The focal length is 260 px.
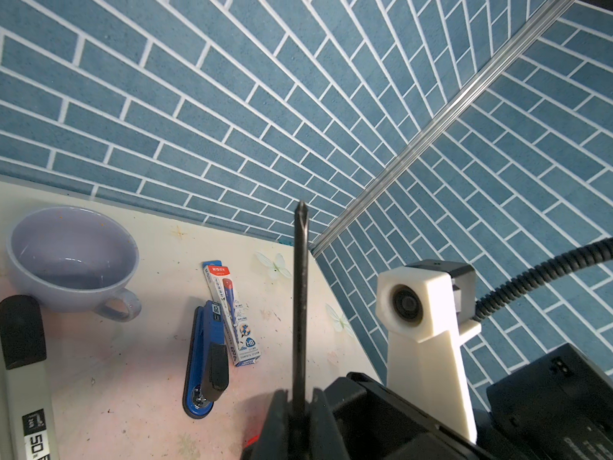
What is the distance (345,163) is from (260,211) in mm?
254

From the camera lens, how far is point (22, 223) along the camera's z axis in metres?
0.260

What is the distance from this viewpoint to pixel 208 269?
1.538ft

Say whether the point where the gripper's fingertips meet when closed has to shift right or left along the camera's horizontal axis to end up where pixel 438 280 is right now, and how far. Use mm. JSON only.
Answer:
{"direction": "right", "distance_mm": 57}

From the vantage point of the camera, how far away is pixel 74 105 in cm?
35.3

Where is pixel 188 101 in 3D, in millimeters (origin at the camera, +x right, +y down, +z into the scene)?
(-190, -190, 418)

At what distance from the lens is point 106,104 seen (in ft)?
1.212

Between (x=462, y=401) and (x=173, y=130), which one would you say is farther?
(x=173, y=130)

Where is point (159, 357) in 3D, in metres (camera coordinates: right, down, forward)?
(-0.200, 0.161, 0.334)

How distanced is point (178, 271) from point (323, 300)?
1.392ft

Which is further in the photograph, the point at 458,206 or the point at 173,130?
the point at 458,206

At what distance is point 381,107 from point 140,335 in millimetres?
621

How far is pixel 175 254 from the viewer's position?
18.35 inches

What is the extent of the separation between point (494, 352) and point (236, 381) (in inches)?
22.17

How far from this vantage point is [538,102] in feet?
2.006

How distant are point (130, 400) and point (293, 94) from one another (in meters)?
0.497

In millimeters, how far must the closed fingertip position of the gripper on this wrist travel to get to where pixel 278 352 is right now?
430

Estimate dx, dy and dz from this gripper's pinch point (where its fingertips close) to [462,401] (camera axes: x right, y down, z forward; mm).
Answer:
(68, 10, 14)

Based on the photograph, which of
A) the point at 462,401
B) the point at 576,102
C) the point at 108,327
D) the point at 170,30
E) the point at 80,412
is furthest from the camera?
the point at 576,102

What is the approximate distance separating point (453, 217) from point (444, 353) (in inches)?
25.82

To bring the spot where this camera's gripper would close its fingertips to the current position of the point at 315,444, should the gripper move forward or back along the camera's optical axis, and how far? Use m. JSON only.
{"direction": "back", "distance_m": 0.026}

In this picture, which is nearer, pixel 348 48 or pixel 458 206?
pixel 348 48

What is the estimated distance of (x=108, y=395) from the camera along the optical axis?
0.272m

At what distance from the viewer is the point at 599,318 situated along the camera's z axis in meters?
0.491

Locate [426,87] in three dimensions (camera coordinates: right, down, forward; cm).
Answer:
(27.9, -31.0, 63.0)

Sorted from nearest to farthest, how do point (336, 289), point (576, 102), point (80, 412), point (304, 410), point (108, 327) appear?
1. point (304, 410)
2. point (80, 412)
3. point (108, 327)
4. point (576, 102)
5. point (336, 289)

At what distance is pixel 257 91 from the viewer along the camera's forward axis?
45.4cm
